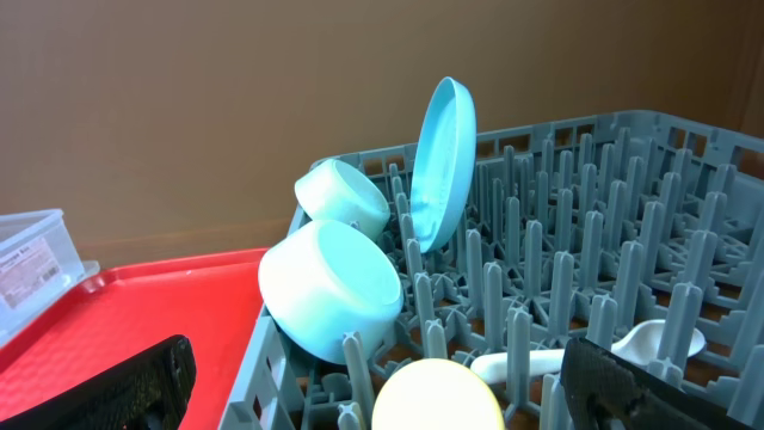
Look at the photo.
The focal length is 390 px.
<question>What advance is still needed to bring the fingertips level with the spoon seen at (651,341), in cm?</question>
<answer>14.1 cm</answer>
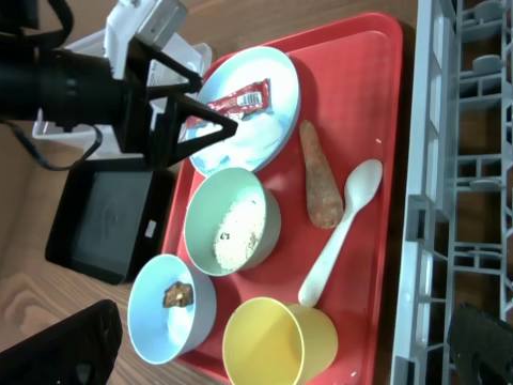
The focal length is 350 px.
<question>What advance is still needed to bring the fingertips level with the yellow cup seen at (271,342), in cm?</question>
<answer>15.5 cm</answer>
